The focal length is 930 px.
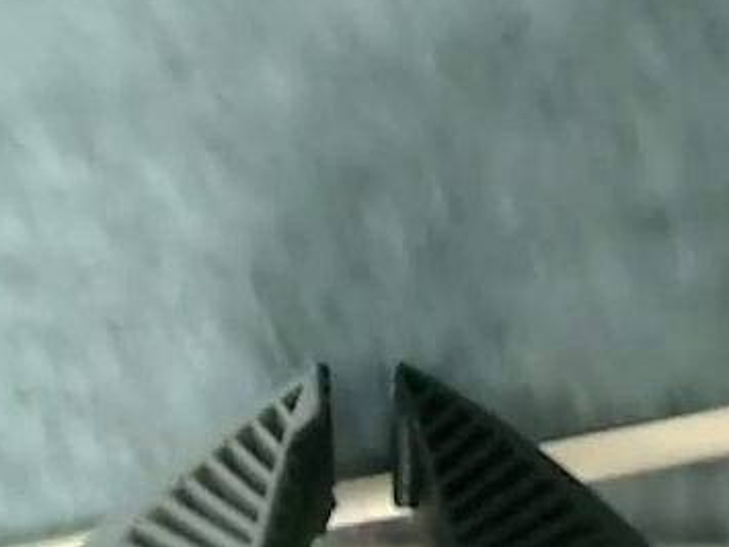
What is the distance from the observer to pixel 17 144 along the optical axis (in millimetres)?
122

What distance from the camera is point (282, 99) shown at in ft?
0.38

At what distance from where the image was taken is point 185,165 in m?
0.12

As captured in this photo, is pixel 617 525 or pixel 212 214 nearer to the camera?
pixel 617 525

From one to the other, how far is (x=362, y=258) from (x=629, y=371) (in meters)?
0.04

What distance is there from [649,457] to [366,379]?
0.04m

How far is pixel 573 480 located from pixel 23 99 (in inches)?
3.24

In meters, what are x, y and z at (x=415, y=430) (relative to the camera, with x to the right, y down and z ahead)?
(0.006, 0.018, 0.106)

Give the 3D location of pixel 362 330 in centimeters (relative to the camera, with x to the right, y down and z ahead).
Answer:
(0.0, 0.7, 12.0)

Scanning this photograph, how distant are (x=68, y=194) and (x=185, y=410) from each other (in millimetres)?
32

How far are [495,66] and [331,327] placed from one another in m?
0.04

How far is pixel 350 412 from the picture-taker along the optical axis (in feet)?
0.40

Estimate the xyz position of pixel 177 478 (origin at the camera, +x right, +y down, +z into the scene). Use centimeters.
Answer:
(-2.0, 2.2, 10.0)

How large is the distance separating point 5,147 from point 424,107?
5.4 cm

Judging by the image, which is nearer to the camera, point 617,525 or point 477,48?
point 617,525

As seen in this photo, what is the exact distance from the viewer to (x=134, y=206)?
0.12 meters

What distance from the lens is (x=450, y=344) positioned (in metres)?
0.12

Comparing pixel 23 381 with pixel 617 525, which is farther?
pixel 23 381

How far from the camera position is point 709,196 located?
0.11 meters

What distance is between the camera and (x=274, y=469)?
0.10 meters

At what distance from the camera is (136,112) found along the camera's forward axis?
0.12m
